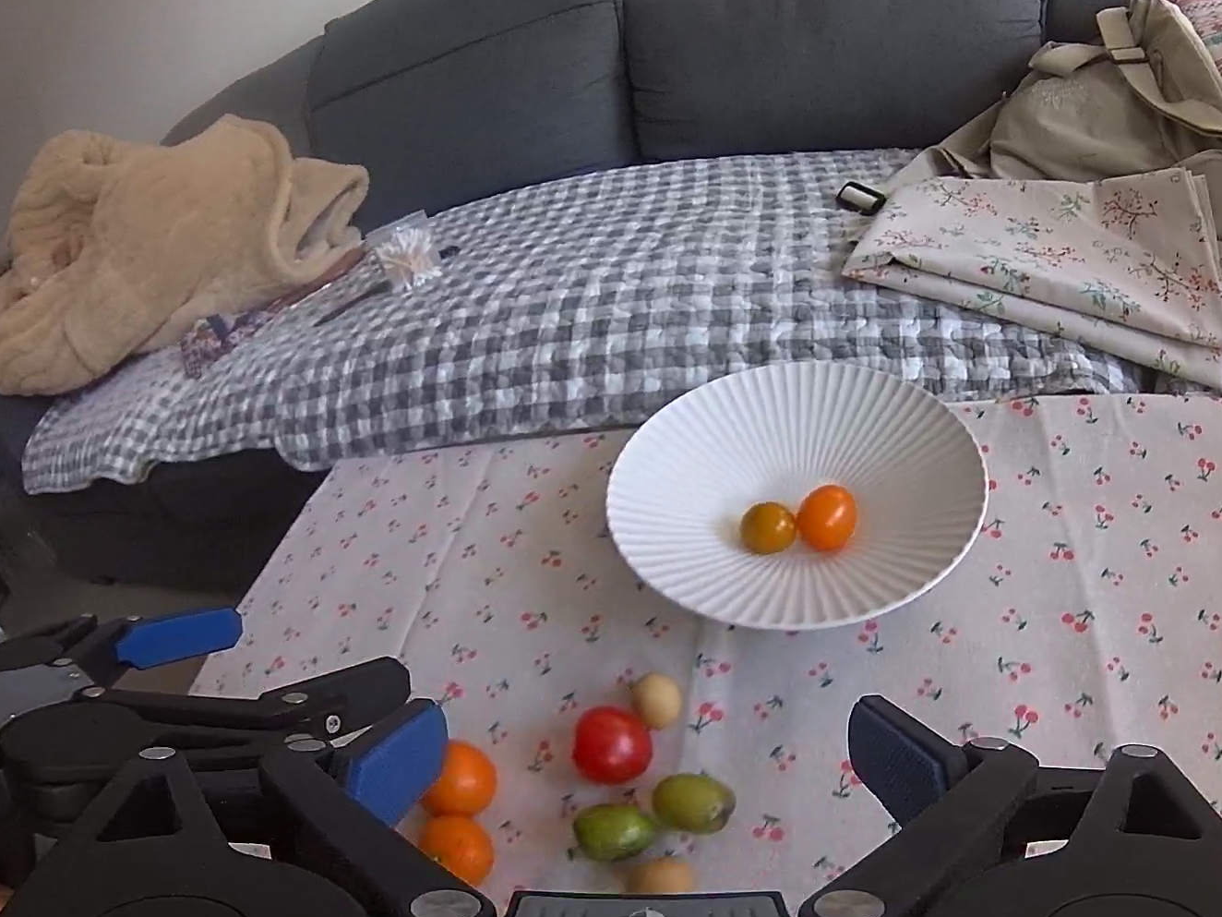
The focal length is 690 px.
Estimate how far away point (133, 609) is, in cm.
112.9
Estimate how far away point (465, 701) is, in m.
0.380
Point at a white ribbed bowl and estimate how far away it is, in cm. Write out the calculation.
Position in the image: (695, 476)
Edge pixels: (608, 522), (985, 471)
Size in pixels = √((985 - 608)² + (522 - 471)²) = 380 px
Actual size ≈ 21.2 cm
Distance = focal length × actual size / size in pixels = 690 × 21.2 / 380 = 38.5 cm
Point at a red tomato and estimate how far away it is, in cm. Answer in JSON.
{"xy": [612, 745], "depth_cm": 30.7}
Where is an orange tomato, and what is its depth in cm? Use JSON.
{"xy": [826, 517], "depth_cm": 37.6}
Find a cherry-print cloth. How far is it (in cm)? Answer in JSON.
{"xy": [1110, 642], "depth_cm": 29.1}
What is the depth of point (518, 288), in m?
0.591
